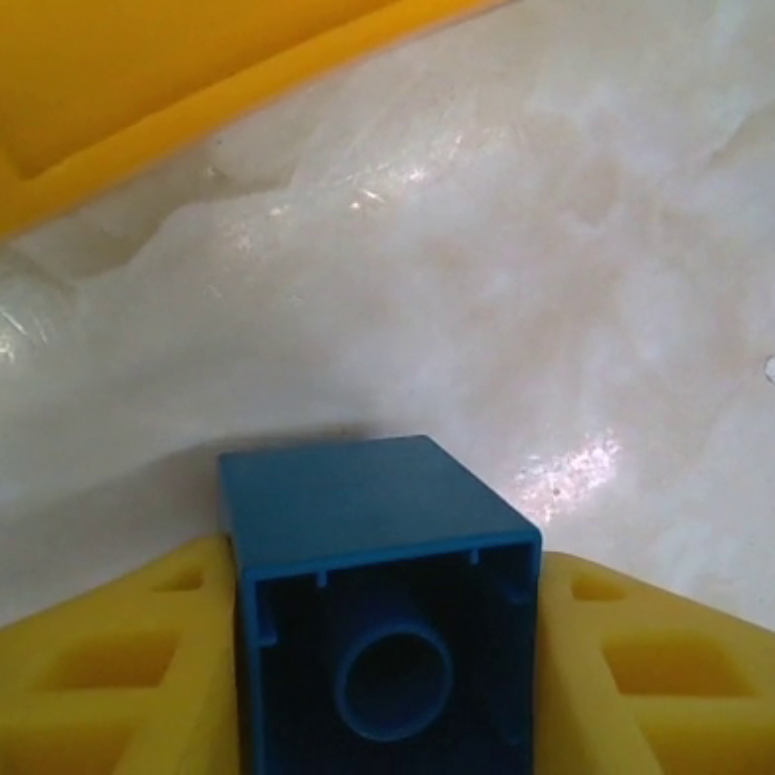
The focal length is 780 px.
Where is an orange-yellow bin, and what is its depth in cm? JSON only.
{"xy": [159, 44], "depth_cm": 7.3}
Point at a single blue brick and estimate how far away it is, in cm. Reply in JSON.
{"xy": [356, 518], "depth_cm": 8.7}
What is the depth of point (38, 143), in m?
0.072
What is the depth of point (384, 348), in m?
0.126
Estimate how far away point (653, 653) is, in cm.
7.1
